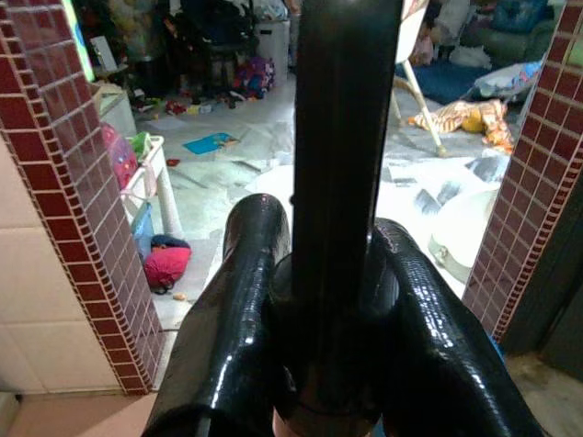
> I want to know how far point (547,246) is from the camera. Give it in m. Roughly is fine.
Around 0.73 m.
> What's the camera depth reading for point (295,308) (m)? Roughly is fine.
Around 0.06 m.
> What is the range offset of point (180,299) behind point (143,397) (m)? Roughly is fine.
Close to 0.25 m.
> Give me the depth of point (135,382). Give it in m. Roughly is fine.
Around 0.84 m.
